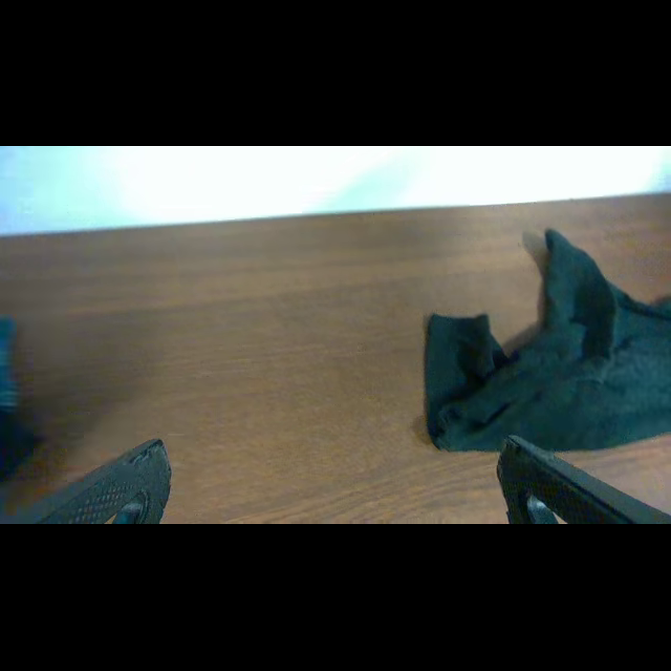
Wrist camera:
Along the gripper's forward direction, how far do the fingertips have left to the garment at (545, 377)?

~239 mm

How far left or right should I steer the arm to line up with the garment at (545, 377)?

Right 226 mm

